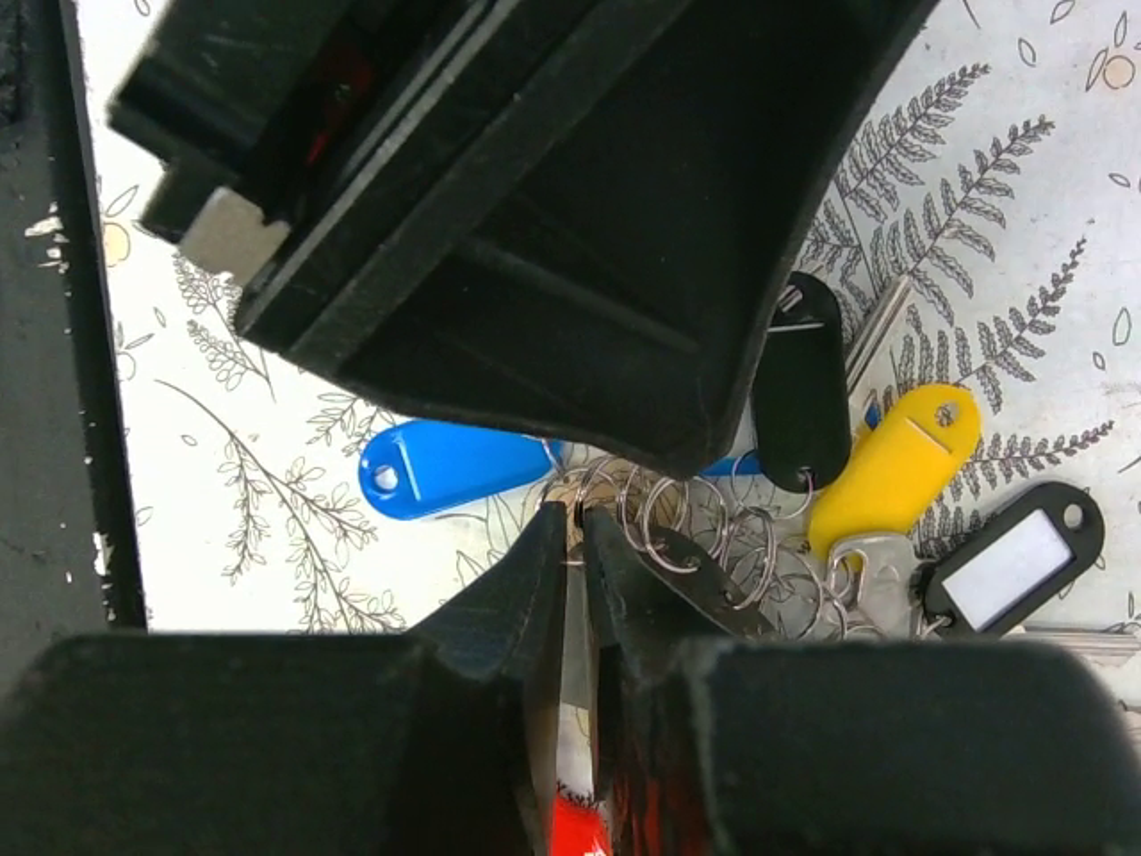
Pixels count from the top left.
Operator: Asked which side of the black tag located at (1043, 539) the blue tag located at (425, 468) is on, which answer would be a lie, right or left?
Robot: right
Operator: After flipping this image so left swaps with right, is the yellow tag located at (910, 459) on the left or right?
Robot: left
Operator: Which of the two gets the larger horizontal pixel coordinate, the yellow tag located at (910, 459) or the blue tag located at (425, 468)?
Robot: the yellow tag
